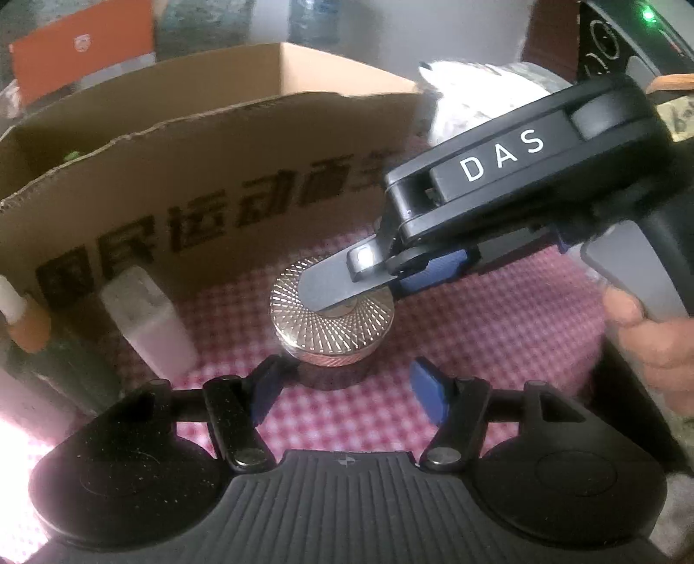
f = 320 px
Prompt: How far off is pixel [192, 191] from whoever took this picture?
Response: 13.8 cm

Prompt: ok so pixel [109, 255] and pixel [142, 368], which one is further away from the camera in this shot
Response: pixel [142, 368]

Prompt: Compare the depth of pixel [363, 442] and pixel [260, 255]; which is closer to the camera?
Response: pixel [363, 442]

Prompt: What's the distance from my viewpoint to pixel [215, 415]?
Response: 7.8 cm

